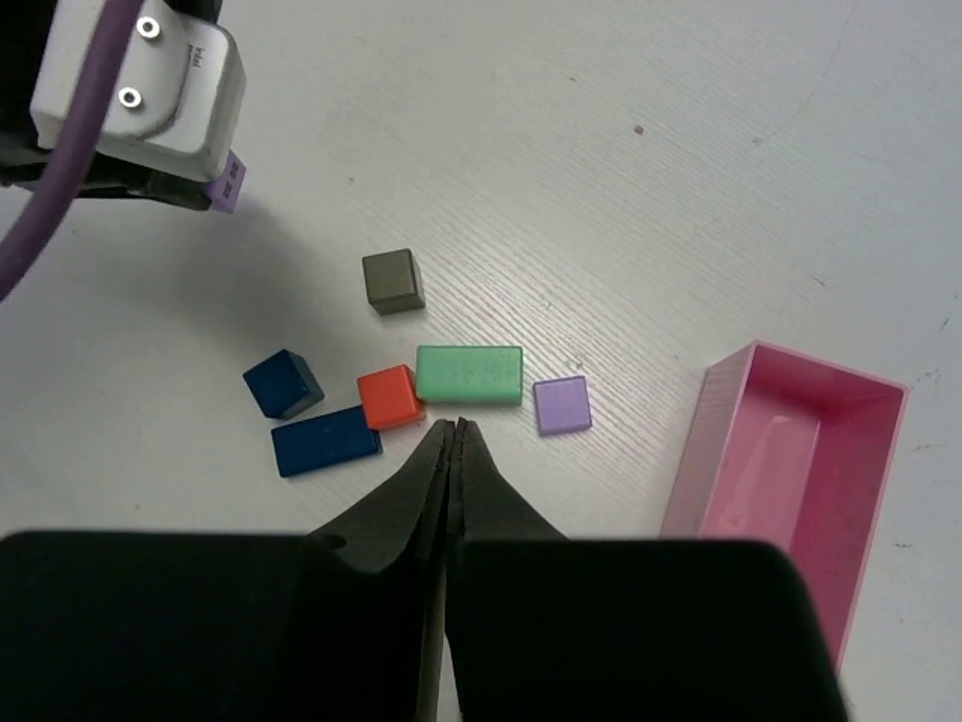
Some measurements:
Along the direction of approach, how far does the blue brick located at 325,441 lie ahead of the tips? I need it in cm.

10.1 cm

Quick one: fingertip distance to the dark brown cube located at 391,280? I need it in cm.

20.6 cm

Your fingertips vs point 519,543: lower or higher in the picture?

Higher

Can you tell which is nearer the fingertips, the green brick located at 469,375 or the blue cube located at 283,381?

The green brick

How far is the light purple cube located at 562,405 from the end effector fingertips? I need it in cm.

19.3 cm

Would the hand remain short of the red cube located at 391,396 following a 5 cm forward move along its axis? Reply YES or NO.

YES

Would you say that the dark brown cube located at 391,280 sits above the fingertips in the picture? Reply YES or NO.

YES

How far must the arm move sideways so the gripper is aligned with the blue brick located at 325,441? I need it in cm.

Left: 8.4 cm

